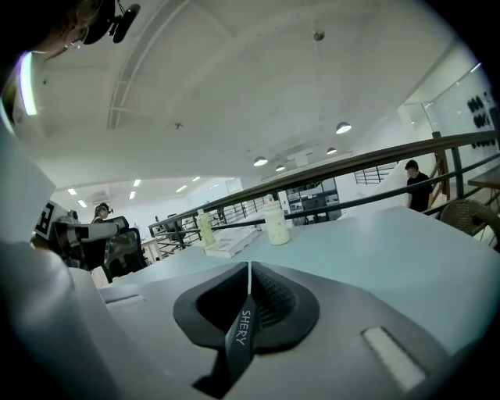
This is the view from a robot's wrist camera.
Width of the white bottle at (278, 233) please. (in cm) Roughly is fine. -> ~7 centimeters
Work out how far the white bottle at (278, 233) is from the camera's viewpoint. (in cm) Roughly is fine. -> ~43 centimeters
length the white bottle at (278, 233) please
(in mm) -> ~180 millimeters
